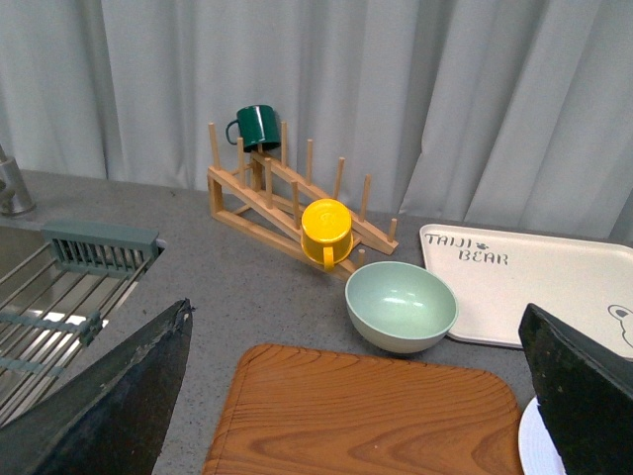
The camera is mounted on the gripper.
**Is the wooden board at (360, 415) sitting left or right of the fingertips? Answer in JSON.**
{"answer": "right"}

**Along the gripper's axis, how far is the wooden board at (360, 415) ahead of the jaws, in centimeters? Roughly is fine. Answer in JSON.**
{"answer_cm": 18}

